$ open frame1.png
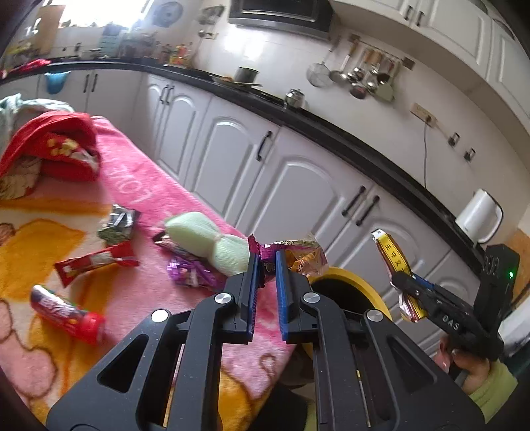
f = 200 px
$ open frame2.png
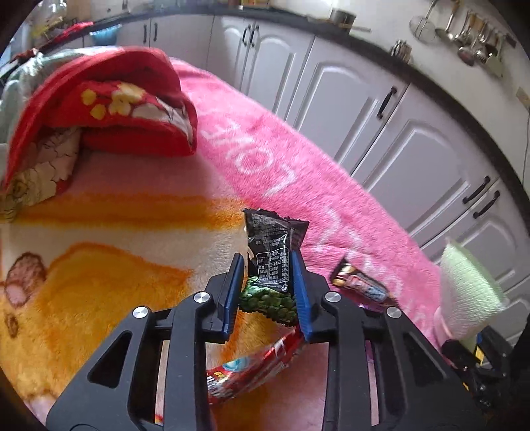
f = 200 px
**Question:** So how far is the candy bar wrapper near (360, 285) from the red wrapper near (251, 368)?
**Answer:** 105 mm

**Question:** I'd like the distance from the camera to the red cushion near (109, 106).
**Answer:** 115 mm

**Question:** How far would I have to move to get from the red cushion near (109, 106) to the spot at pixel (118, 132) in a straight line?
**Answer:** 33 mm

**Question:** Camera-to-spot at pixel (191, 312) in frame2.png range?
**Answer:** 68 mm

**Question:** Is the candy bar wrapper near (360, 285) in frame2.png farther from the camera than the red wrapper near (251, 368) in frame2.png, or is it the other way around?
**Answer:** the candy bar wrapper

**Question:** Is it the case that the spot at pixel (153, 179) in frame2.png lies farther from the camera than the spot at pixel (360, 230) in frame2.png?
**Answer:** no

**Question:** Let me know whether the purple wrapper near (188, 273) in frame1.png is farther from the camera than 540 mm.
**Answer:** no

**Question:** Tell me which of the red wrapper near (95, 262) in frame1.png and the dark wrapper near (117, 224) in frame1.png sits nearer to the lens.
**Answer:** the red wrapper

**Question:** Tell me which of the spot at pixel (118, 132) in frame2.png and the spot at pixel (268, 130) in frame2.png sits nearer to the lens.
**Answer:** the spot at pixel (118, 132) in frame2.png

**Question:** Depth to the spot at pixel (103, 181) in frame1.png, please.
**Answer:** 285 mm

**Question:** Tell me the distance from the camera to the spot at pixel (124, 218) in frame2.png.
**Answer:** 140 mm

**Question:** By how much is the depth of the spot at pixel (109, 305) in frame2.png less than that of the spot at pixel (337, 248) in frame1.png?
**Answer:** 639 mm

